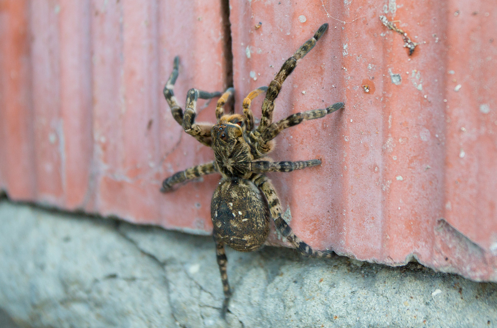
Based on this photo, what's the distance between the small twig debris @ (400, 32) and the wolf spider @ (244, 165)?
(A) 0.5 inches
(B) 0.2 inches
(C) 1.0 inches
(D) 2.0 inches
D

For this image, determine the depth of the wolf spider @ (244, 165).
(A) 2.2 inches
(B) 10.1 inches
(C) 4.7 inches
C

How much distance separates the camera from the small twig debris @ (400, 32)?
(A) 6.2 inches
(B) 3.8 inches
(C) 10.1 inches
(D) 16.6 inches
B

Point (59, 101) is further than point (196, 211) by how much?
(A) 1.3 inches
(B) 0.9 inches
A

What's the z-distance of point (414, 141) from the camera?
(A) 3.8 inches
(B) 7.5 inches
A

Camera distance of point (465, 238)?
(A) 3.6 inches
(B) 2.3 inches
A

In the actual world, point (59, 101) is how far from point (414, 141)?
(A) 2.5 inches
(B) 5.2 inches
B

